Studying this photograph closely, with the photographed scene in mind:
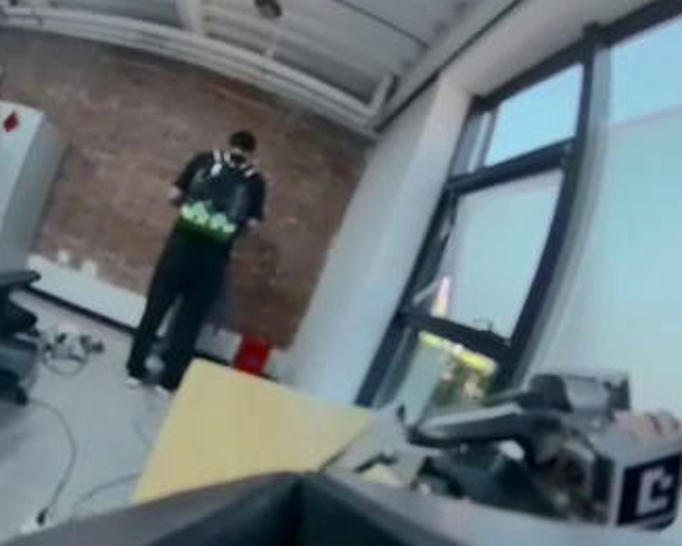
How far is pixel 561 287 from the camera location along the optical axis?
1.02 m

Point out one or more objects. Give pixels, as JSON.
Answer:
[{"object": "window", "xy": [605, 260]}]

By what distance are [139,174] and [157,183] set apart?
0.648 feet

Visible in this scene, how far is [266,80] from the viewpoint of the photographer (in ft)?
8.49

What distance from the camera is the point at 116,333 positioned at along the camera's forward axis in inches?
91.27

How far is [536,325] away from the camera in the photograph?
3.267 ft

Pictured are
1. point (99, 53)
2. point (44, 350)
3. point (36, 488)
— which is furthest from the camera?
point (99, 53)

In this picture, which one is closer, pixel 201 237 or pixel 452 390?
pixel 452 390

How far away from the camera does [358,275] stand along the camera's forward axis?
1998 mm

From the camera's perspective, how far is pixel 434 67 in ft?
6.75

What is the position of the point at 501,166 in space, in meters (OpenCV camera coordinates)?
(0.805, -0.544, 1.524)

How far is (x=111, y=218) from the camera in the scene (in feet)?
7.90

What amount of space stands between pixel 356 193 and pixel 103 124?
2.47 m

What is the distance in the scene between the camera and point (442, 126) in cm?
198.2

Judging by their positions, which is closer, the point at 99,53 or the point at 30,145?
the point at 30,145

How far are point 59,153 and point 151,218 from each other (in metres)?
1.07

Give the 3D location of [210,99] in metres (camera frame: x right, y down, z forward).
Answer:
(-1.164, -1.658, 2.650)

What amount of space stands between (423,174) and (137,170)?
239.9 centimetres
